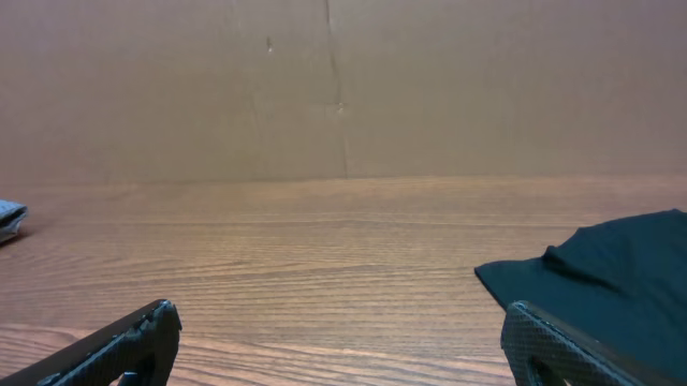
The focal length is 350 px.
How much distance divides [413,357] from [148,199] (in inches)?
22.30

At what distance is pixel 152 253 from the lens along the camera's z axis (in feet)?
1.57

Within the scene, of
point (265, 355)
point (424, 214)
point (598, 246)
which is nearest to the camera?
point (265, 355)

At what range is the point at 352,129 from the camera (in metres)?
0.60

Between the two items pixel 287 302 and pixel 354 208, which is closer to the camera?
pixel 287 302

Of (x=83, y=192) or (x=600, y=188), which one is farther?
(x=83, y=192)

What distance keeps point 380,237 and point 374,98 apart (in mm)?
242

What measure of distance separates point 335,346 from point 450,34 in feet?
1.49

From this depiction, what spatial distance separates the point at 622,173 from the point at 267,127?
0.60 m

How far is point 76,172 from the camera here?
0.74 m

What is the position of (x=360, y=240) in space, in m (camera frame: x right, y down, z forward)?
(0.026, 0.065, 0.460)

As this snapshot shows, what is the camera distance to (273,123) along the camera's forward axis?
0.62 metres

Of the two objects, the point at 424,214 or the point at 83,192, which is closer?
the point at 424,214

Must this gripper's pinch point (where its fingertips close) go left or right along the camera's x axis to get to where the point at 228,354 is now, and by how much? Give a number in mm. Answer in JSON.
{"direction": "left", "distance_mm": 102}

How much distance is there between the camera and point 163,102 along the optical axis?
2.077 feet

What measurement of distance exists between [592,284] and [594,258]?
0.114 ft

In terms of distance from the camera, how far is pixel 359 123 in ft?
1.96

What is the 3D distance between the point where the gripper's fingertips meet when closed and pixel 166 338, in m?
0.04

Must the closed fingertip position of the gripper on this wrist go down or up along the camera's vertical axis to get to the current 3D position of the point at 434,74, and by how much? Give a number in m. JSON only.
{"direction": "up", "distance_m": 0.217}

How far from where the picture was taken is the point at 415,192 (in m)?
0.57

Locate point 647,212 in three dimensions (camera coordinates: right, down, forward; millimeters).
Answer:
(403, 28, 451)

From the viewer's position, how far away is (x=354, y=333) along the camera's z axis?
1.056 ft

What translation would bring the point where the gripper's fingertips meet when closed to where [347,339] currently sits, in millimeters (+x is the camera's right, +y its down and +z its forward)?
(6, 100, 222)

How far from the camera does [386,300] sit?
35.7 centimetres

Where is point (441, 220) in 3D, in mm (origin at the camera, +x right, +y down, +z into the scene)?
(141, 40, 484)

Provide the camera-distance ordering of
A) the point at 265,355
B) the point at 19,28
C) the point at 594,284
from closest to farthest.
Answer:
the point at 265,355, the point at 594,284, the point at 19,28

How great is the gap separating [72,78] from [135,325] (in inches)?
29.83
